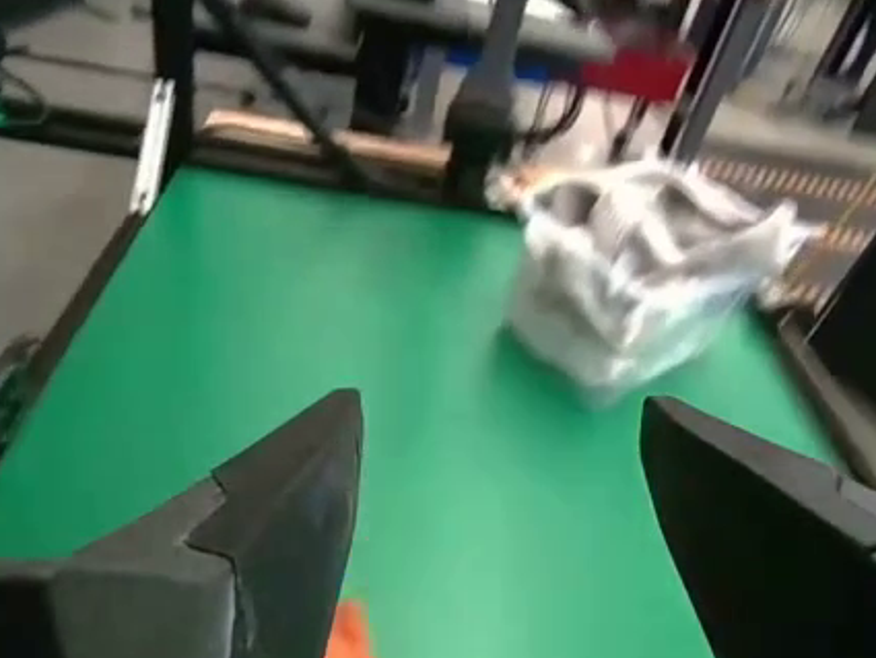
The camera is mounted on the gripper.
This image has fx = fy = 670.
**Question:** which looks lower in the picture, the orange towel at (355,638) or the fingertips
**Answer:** The orange towel at (355,638).

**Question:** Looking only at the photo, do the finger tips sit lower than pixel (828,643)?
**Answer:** No.

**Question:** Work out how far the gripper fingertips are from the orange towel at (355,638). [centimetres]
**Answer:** Roughly 37.3 centimetres.

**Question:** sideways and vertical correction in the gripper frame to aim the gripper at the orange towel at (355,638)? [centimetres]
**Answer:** Left by 7.1 centimetres, then down by 28.8 centimetres.

